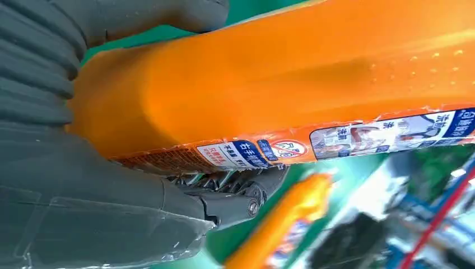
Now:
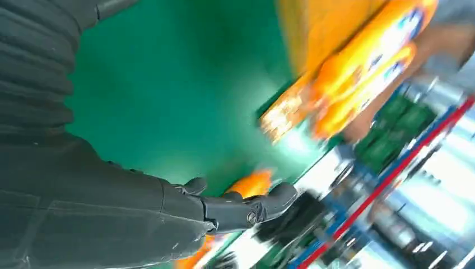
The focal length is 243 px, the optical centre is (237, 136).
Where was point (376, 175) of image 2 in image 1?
[427, 206]
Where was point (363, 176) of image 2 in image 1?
[413, 207]
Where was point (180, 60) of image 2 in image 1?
[238, 18]
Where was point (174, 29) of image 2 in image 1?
out of view
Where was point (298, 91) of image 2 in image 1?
hidden
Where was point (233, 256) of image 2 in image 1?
out of view
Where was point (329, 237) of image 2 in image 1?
out of view
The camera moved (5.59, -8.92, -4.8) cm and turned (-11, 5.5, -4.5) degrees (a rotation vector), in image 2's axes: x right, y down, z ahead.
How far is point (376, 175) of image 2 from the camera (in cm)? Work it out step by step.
Match in image 1: (427, 206)
Lens distortion: small
With the camera's turn undone = (427, 206) rotated by (11, -5.5, 4.5) degrees = (382, 167)
Disparity in y = 167 − 175 = -8 px, too small to triangulate
Estimated depth ≈ 245.0 cm
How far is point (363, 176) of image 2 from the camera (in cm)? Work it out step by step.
Match in image 1: (413, 207)
Lens distortion: small
With the camera's turn undone = (413, 207) rotated by (11, -5.5, 4.5) degrees = (370, 167)
Disparity in y = 167 − 176 = -9 px, too small to triangulate
Estimated depth ≈ 252.2 cm
